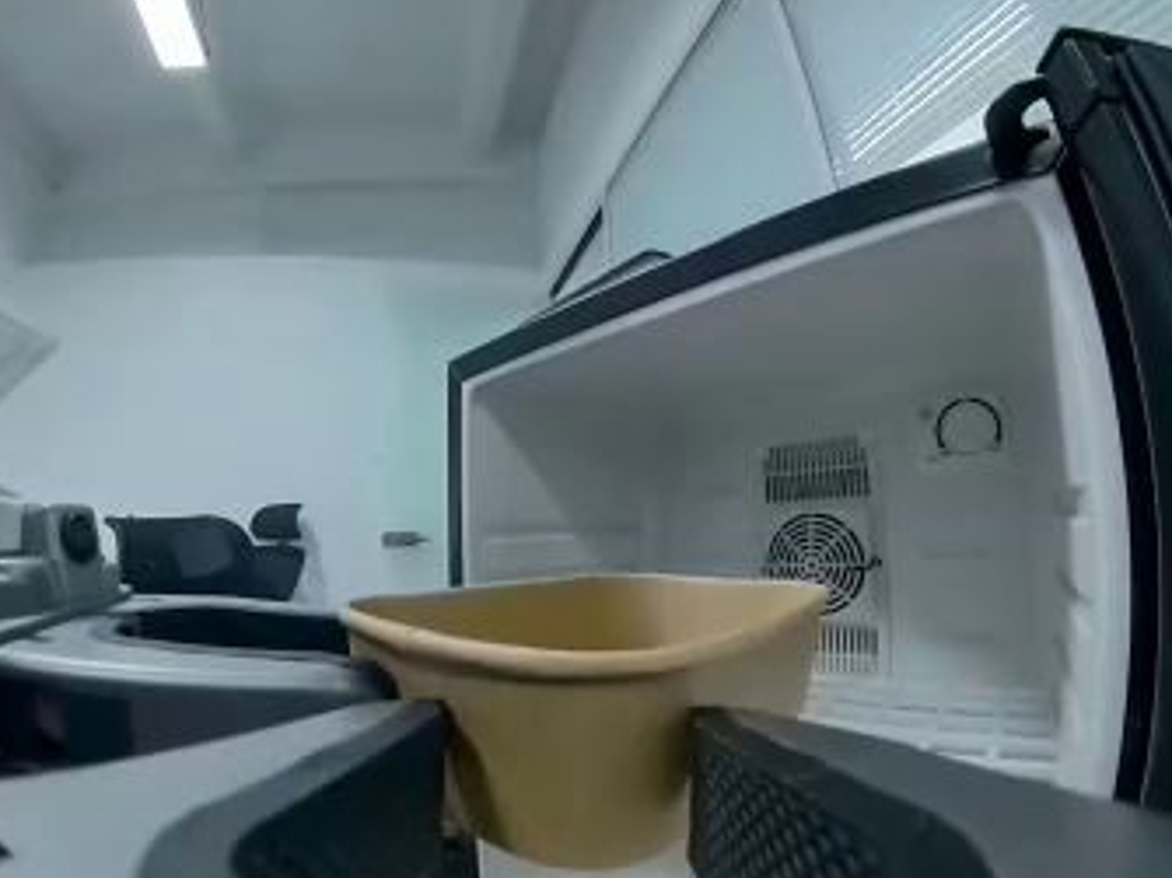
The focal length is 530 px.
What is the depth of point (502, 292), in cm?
277.0
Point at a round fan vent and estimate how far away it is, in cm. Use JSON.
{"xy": [809, 547], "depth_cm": 39.6}
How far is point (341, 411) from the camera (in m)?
2.430
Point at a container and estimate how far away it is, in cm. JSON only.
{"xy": [568, 690], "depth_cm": 9.3}
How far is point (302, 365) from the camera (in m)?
2.405
